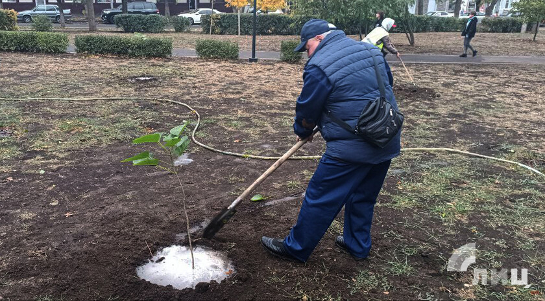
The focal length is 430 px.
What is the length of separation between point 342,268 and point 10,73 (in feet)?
32.8

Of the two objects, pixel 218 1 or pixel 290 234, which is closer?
pixel 290 234

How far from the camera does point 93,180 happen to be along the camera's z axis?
14.2ft

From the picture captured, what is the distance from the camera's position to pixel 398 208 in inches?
152

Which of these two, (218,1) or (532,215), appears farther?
(218,1)

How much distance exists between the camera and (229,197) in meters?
4.01

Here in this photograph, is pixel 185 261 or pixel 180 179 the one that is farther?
pixel 180 179

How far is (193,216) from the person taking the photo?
366cm

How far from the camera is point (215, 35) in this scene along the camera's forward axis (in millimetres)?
22984

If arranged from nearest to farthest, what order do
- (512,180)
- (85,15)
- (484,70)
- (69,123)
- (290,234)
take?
(290,234)
(512,180)
(69,123)
(484,70)
(85,15)

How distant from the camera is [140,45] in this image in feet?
42.0

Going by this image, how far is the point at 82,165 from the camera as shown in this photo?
4.72 meters

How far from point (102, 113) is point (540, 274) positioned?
20.2 feet

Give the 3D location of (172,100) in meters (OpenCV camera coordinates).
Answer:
(-1.78, -0.90, 7.71)

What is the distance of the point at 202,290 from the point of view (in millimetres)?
2695

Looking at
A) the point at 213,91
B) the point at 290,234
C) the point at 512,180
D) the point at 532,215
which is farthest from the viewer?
the point at 213,91

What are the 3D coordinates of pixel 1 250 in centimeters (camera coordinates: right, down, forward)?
(-193, 72, 307)

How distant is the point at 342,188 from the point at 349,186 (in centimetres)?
5

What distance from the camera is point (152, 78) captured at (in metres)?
9.74

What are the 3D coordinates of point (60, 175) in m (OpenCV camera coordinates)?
(-2.17, 0.26, 4.41)

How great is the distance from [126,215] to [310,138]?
173cm

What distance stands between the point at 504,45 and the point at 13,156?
20203 mm

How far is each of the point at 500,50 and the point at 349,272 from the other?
59.3 ft
